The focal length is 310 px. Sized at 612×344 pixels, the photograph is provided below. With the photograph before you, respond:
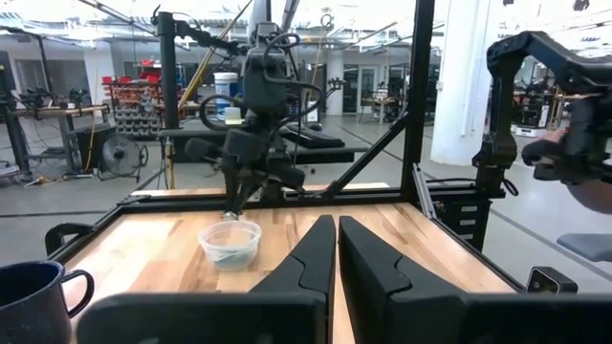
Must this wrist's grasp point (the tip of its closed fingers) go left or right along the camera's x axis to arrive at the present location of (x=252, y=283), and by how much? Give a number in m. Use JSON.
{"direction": "left", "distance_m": 0.098}

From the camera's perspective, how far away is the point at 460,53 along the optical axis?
3346mm

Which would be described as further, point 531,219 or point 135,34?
point 135,34

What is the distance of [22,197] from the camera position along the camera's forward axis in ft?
9.381

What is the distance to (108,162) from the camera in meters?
3.435

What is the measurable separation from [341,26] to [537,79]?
9.804 feet

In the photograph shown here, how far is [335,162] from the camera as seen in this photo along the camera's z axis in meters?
1.183

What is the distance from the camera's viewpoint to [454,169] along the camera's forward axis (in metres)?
3.531

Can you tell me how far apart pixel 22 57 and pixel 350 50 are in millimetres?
4581

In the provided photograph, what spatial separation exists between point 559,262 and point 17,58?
20.631 feet

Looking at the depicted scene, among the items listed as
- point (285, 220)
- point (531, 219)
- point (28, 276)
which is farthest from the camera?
point (531, 219)

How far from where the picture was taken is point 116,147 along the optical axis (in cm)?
343.4

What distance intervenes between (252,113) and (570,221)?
3.118 m

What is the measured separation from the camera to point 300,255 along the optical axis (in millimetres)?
74

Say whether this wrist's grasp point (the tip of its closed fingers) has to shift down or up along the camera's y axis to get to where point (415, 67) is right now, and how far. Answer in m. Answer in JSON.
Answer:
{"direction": "up", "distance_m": 0.273}

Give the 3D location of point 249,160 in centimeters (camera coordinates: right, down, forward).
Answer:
(-9.1, -2.3, 47.3)

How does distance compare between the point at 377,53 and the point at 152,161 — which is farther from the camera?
the point at 377,53

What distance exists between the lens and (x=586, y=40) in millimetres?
4342

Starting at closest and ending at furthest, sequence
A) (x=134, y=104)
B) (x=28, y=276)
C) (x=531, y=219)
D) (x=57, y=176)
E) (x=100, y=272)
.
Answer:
(x=28, y=276), (x=100, y=272), (x=531, y=219), (x=57, y=176), (x=134, y=104)

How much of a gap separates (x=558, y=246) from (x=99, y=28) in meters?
5.870

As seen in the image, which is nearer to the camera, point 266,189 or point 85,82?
point 266,189

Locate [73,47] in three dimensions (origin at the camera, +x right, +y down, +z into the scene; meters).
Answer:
(-3.377, -1.830, 4.389)

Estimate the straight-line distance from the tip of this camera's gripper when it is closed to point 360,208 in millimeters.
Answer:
670

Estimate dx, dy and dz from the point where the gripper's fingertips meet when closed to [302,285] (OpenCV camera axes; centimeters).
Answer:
(-1.1, 0.2, -4.9)

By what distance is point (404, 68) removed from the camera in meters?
4.662

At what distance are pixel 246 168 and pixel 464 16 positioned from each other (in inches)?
144.56

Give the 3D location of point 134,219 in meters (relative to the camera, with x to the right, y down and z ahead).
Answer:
(-0.392, 0.100, 0.692)
